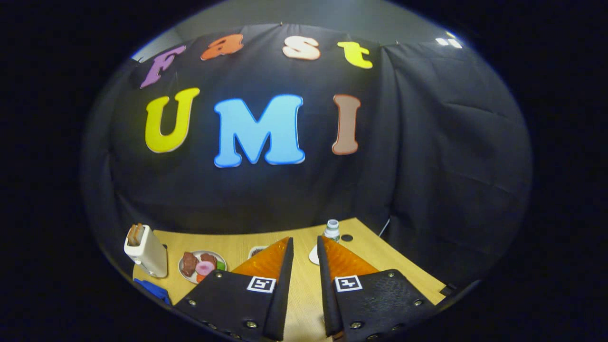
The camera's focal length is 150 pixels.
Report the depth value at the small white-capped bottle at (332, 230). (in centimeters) 51.5 centimeters.
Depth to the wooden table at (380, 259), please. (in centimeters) 49.6 centimeters.
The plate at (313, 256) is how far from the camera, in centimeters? 51.6 centimeters.
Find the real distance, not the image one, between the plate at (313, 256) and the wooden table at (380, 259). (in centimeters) 28.8 centimeters.
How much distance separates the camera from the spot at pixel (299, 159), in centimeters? 60.3 centimeters.
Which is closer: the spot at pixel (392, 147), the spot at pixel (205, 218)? The spot at pixel (205, 218).
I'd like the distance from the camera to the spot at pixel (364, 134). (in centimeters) 68.0 centimeters.
